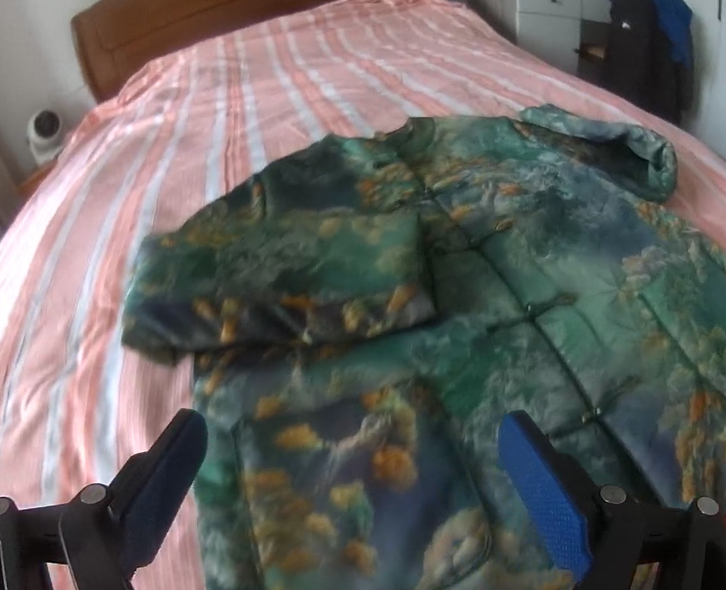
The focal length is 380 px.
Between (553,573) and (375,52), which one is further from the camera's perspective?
(375,52)

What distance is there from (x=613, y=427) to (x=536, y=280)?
137mm

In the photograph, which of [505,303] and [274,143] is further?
[274,143]

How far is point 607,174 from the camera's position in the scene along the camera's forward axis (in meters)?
0.382

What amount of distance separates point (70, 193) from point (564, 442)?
941 mm

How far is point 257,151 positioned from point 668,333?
2.087ft

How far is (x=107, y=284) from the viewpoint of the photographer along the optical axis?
41.2cm

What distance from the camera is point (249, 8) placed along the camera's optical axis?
131.5 cm

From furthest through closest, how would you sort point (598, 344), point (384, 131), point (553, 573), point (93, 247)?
point (384, 131), point (93, 247), point (598, 344), point (553, 573)

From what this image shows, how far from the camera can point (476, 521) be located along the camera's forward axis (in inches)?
7.04

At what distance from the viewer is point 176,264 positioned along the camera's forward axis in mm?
310

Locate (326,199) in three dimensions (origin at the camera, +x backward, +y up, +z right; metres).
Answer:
(-0.426, 0.110, -0.041)

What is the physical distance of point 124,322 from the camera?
0.824 feet

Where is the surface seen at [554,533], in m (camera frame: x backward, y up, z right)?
(-0.068, -0.055, 0.045)

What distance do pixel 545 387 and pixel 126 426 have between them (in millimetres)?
337

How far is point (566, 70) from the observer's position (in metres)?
1.497

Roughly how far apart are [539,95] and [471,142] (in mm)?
360

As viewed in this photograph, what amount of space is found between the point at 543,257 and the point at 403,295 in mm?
140

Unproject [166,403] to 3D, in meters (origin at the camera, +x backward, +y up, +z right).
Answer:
(-0.285, -0.092, -0.167)

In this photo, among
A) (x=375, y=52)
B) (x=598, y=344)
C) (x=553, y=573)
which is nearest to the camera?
(x=553, y=573)

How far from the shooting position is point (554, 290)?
0.286 metres

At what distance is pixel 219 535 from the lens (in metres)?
0.185

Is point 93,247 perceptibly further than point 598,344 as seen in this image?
Yes
